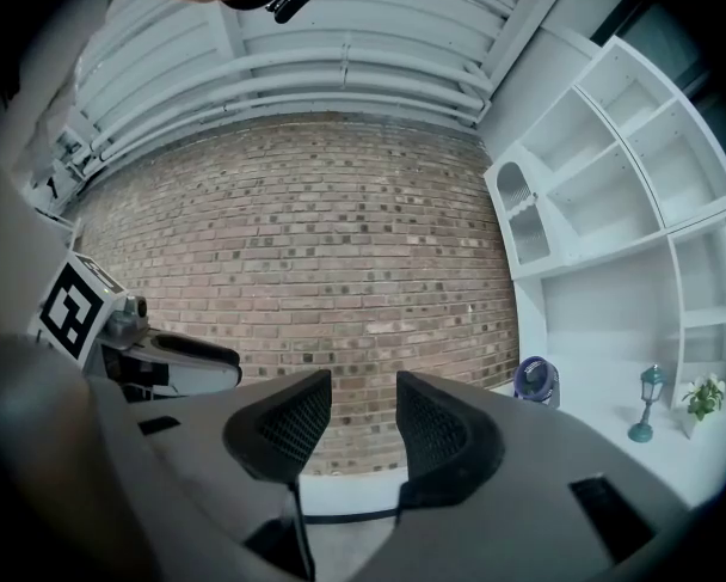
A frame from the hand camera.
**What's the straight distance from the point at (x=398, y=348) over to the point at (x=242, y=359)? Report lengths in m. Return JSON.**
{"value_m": 0.688}

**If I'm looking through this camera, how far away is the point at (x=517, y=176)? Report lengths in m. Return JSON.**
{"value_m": 0.642}

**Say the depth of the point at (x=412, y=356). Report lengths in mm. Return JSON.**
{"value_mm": 778}

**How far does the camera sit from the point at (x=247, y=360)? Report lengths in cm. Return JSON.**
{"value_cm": 69.1}

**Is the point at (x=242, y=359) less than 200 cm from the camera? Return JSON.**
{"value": true}

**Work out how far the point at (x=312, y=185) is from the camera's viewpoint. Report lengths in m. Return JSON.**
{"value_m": 0.841}

